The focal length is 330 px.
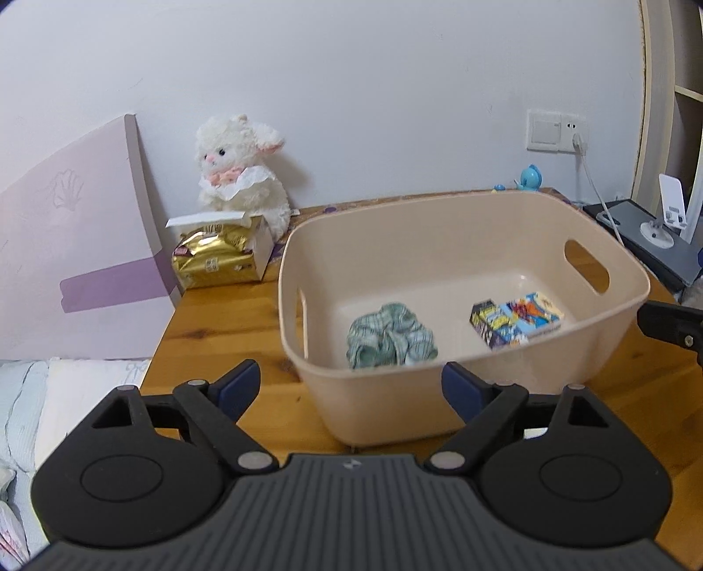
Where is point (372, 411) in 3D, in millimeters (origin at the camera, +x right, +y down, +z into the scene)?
(12, 79, 196)

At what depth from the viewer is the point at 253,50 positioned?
0.451 m

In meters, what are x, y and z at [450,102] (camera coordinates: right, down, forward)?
(0.184, -0.346, 0.534)

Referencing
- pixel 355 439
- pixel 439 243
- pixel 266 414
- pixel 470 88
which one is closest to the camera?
pixel 355 439

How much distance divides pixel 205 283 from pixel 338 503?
467mm

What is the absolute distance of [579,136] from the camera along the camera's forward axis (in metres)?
0.547

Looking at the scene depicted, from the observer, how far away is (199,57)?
1.452 feet

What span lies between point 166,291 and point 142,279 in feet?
0.204

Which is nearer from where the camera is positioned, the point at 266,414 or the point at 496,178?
the point at 266,414

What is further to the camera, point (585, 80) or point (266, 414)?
point (585, 80)

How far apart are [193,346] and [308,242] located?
0.199 m

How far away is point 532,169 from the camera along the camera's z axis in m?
0.547

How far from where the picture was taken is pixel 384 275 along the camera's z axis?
372 mm

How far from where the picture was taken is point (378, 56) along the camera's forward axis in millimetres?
478

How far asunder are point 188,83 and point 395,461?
661 millimetres

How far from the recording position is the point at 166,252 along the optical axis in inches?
24.61

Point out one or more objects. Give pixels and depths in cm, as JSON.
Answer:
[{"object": "wooden tabletop", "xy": [229, 352], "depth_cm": 35.6}, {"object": "narrow printed box", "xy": [488, 323], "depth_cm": 30.8}, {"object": "blue cartoon-printed tissue pack", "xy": [534, 316], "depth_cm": 30.5}, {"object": "green checked fabric scrunchie", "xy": [391, 341], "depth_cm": 29.1}]

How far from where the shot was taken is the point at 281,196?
0.561m
